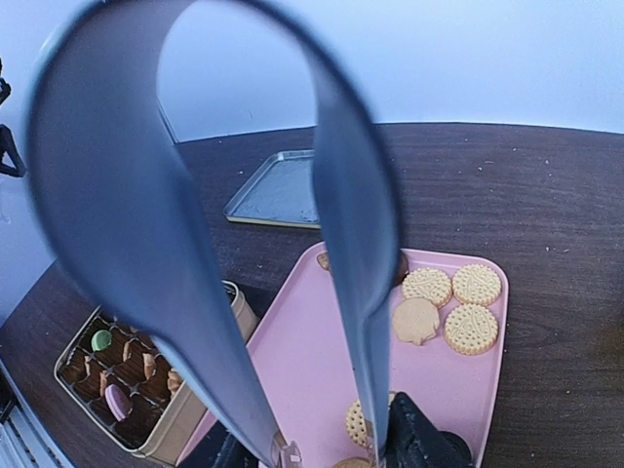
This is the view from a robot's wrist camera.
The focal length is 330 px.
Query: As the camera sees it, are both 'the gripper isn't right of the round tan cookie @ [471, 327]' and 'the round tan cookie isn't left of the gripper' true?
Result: Yes
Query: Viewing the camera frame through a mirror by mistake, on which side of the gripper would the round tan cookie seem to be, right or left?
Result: Left
